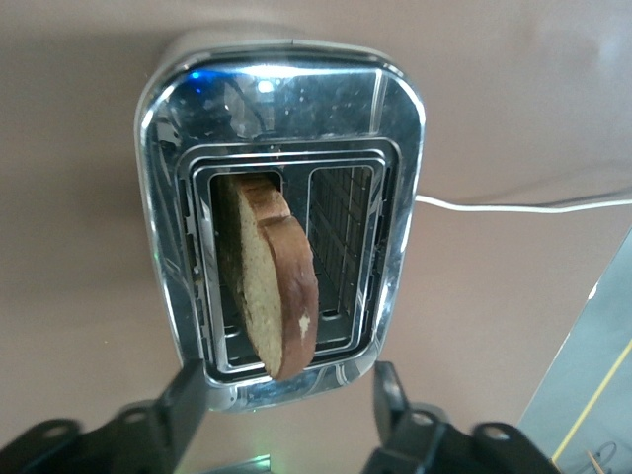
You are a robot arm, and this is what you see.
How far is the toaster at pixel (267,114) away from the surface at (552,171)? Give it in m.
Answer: Best guess: 0.467 m.
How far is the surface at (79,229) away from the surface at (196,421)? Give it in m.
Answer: Best guess: 0.297 m.
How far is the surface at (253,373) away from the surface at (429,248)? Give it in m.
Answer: Best guess: 0.319 m.
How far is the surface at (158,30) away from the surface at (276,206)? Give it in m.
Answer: Best guess: 0.216 m.
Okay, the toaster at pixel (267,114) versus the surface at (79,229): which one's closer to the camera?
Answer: The toaster at pixel (267,114), it seems.
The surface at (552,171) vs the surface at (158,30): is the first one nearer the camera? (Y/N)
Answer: N
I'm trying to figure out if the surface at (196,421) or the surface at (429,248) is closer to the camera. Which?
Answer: The surface at (196,421), I think.
